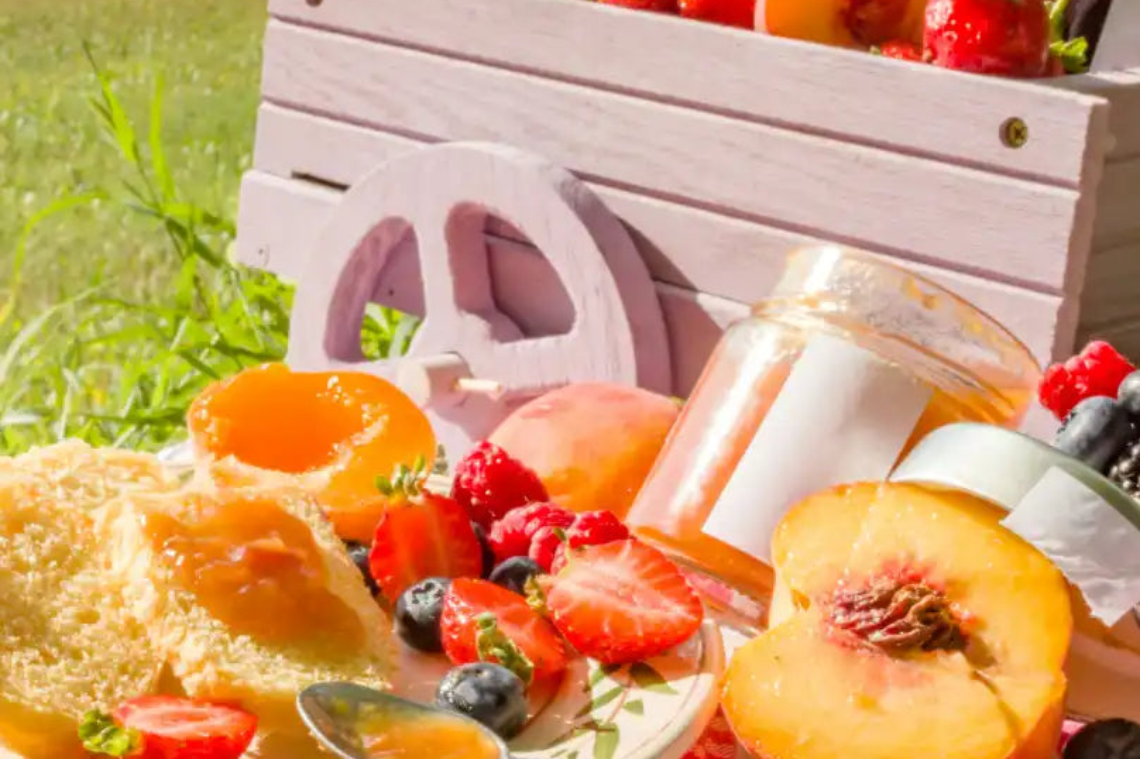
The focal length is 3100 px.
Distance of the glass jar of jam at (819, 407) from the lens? It's about 0.646 metres away.
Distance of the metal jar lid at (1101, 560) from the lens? It's about 0.593 metres away.
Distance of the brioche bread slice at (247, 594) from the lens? It's about 0.589 metres away.
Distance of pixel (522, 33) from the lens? It's about 0.818 metres away.
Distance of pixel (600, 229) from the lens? It's about 0.786 metres away.
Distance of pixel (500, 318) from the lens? It's about 0.826 metres away.
